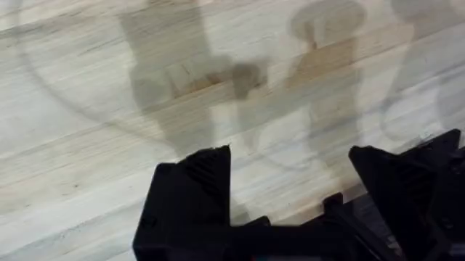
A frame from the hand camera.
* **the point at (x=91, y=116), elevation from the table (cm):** 0.0
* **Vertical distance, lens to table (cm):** 37.9
